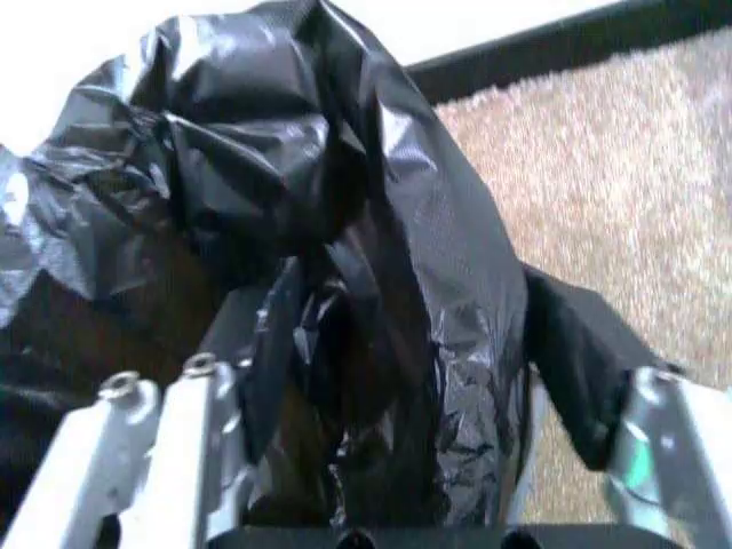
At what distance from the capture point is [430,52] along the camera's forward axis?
0.45 metres

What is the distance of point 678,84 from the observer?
0.39m

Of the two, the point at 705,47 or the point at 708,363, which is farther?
the point at 705,47

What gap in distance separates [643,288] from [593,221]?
0.07 metres

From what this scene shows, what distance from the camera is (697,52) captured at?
39.2cm

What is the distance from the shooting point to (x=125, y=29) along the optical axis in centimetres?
40.7

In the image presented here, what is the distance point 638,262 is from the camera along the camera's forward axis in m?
0.35

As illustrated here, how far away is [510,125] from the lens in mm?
445

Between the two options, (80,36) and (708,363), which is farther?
(80,36)

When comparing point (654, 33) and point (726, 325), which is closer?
point (726, 325)

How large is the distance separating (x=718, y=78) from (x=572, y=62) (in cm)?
13.6

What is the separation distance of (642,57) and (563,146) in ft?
0.38

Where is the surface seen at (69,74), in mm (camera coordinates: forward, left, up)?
(463, 366, 189)

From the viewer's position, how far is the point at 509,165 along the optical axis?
16.94 inches

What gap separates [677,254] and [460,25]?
284mm

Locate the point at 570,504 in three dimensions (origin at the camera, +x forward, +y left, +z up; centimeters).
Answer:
(29.3, -16.7, -13.7)

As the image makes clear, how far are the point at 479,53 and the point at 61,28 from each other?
1.581ft

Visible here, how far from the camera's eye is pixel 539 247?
1.275 ft

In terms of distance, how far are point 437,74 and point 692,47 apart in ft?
0.89

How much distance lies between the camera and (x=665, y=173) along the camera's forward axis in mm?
368

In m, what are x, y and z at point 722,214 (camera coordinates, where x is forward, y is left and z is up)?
(0.339, -0.334, 0.043)
